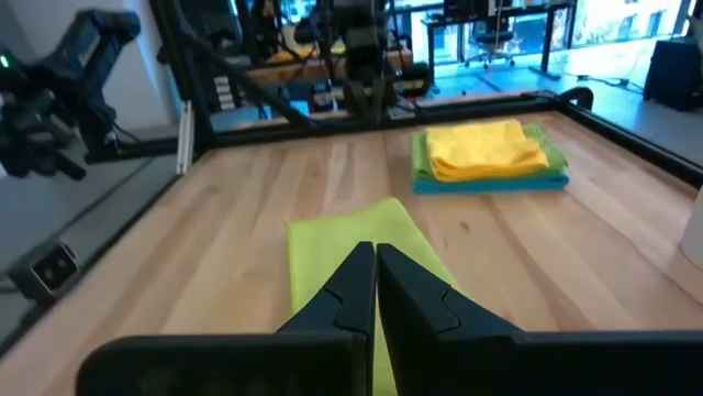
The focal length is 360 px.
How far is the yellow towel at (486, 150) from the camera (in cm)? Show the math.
Physical size ≈ 14.6 cm
Edge pixels: (429, 156), (539, 146)
Size in the image = √((539 - 429)² + (156 - 146)²) = 110 px
Depth = focal length × physical size / size in the image = 360 × 14.6 / 110 = 47.8 cm
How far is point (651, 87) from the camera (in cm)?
307.0
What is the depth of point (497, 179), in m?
0.47
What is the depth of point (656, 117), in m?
2.76
